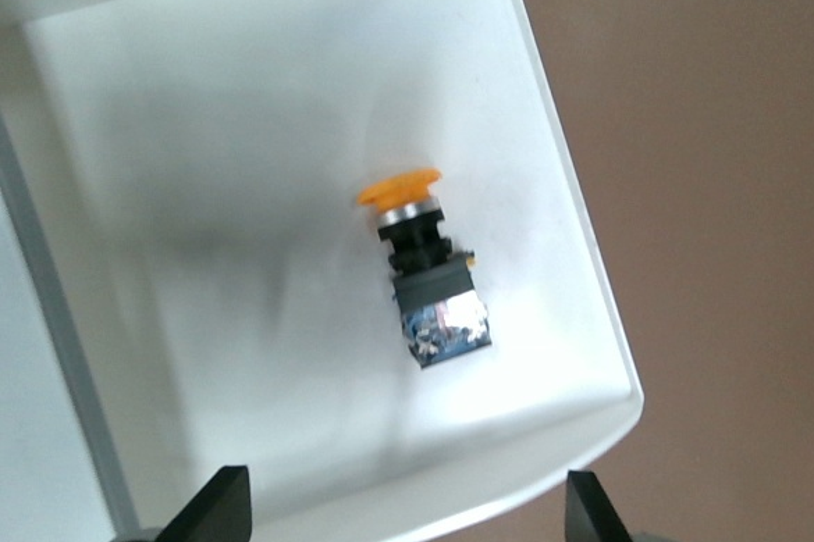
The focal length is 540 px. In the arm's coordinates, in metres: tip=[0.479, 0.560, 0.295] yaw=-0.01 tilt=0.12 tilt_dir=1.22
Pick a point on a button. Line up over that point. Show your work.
Button: at (425, 274)
Going straight down, the gripper lands at: (416, 412)
Gap right in the picture ≈ 0.005 m
Gap up in the picture ≈ 0.065 m
Picture right, in the arm's axes = (cos(yaw), sin(yaw)) = (cos(-0.01), sin(-0.01)) = (1.000, -0.010)
Picture up, in the arm's axes = (-sin(yaw), cos(yaw)) = (0.010, 1.000)
Move = gap right × picture right + gap up × picture up = 0.005 × (1.000, -0.010) + 0.065 × (0.010, 1.000) = (0.006, 0.065) m
Goal = tip + move = (0.479, 0.560) + (0.006, 0.065) = (0.485, 0.625) m
Distance to move = √(0.006² + 0.065²) = 0.065 m
Lined up already (within 0.02 m)? 0.065 ≥ 0.02, so no
